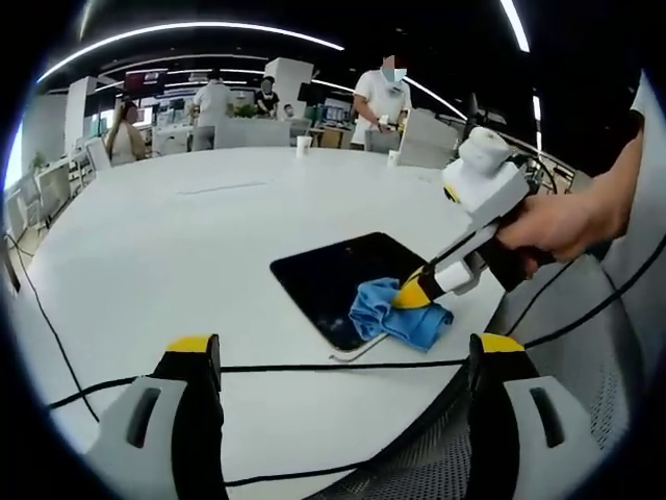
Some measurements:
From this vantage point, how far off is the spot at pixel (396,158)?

119.4 cm

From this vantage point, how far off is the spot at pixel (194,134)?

170.6 cm

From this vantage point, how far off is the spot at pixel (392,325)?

21.6 cm

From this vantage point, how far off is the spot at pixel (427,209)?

62.1 cm

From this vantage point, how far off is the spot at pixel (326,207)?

48.9 cm

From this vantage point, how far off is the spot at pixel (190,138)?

187.0 cm

